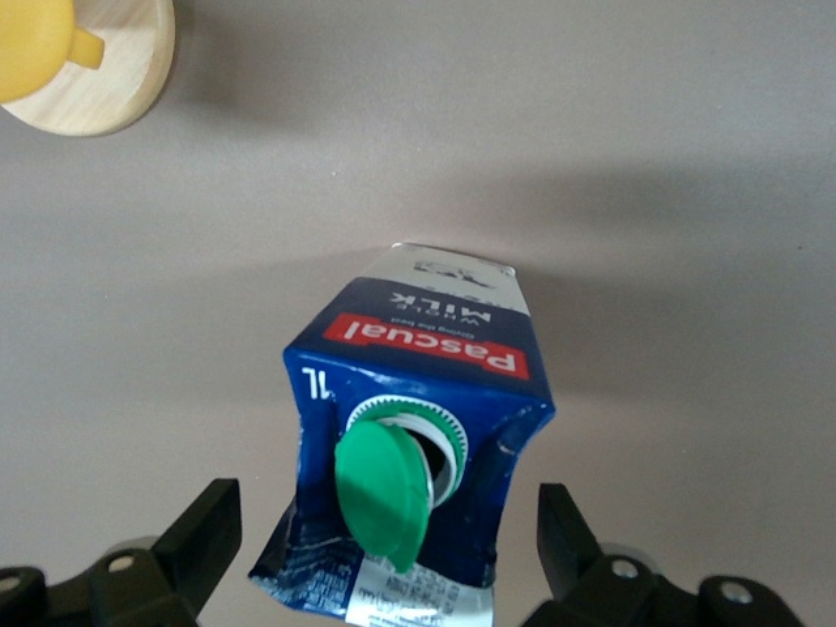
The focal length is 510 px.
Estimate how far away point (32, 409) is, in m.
0.370
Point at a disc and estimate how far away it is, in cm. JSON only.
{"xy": [111, 79], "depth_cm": 28.7}
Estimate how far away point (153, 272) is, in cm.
33.0
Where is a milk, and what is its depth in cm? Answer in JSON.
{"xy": [418, 392], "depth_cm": 12.8}
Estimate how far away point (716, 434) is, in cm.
32.0
